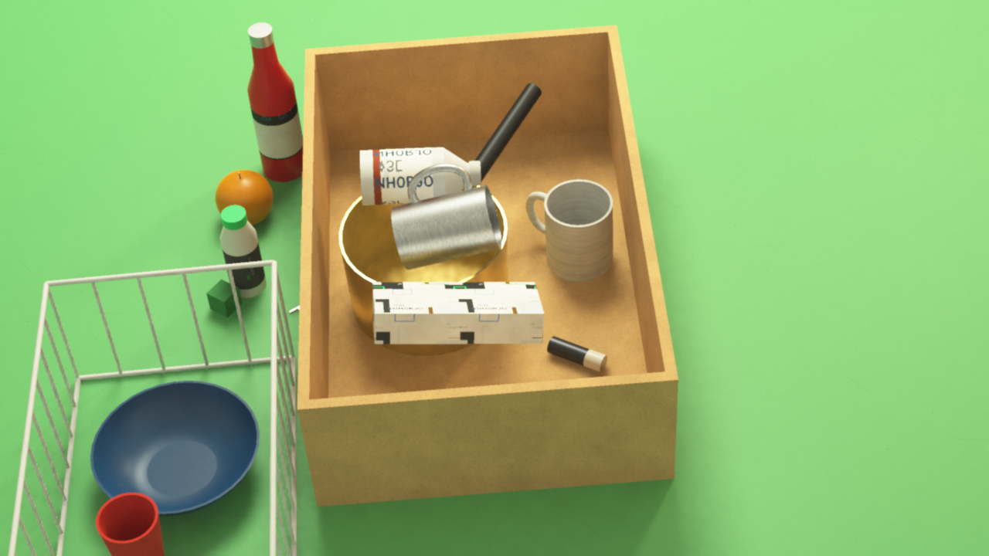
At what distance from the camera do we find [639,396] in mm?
1868

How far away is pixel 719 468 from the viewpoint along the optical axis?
1.981 m

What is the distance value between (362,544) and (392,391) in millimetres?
216

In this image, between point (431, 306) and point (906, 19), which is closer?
point (431, 306)

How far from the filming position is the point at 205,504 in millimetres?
1923

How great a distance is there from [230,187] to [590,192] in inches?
18.05

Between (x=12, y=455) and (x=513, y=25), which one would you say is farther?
(x=513, y=25)

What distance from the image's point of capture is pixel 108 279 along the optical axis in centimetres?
199.7

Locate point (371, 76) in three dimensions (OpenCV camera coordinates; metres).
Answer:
(-0.159, -0.261, 2.288)

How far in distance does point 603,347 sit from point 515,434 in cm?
25.0

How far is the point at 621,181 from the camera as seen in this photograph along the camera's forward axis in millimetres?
2230

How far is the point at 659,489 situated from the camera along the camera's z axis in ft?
6.447

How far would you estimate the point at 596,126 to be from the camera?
237.3 cm

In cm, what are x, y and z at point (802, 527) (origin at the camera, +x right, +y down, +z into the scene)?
(33.4, 27.1, 192.0)

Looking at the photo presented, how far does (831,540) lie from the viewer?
1.907m

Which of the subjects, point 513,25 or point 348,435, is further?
point 513,25

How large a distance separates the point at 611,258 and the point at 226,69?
0.674 m
